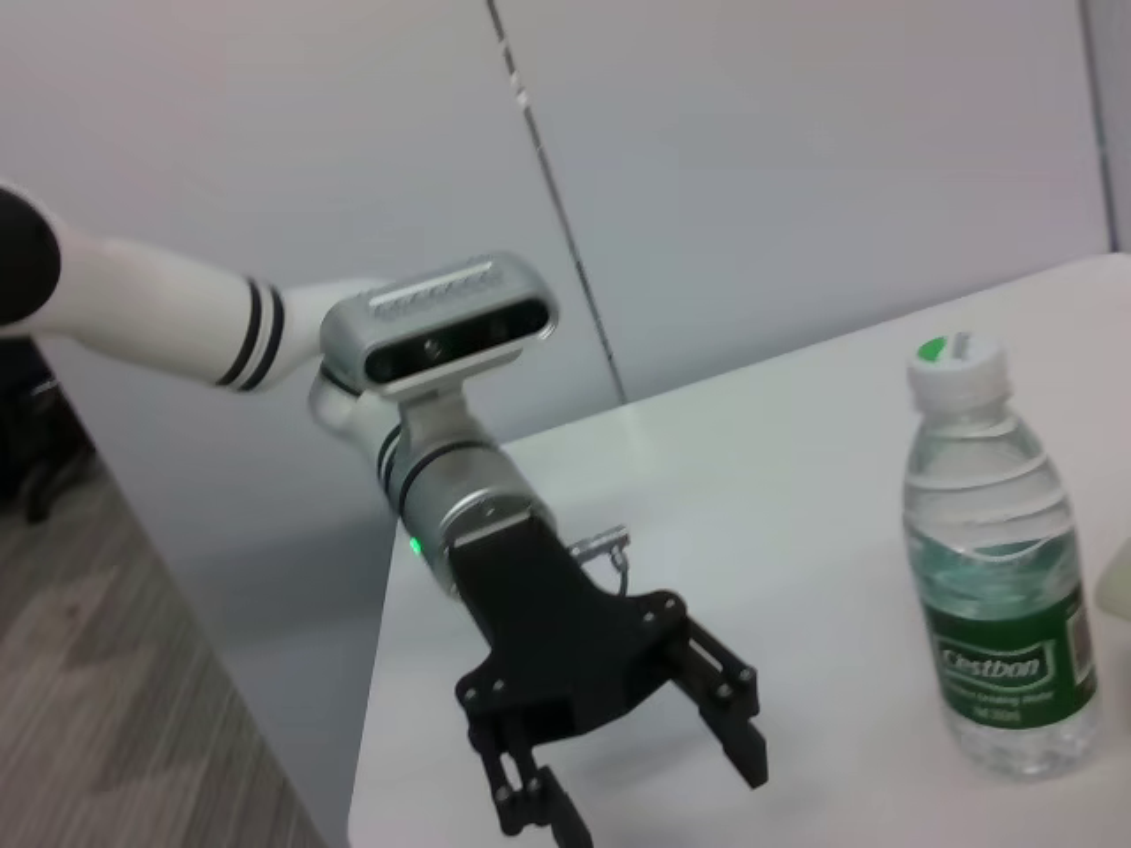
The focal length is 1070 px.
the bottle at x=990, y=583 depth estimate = 38.4 centimetres
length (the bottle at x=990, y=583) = 17.9 centimetres
